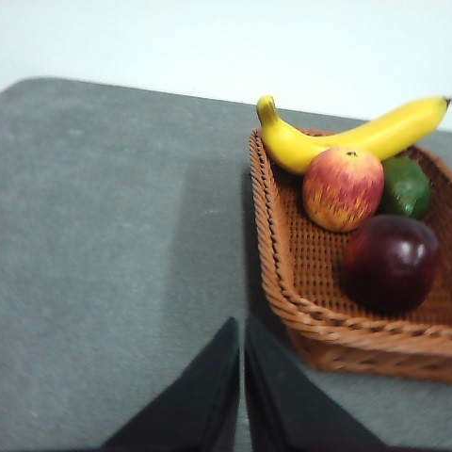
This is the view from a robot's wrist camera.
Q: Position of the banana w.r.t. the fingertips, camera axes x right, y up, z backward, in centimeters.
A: [13.9, 11.7, -29.1]
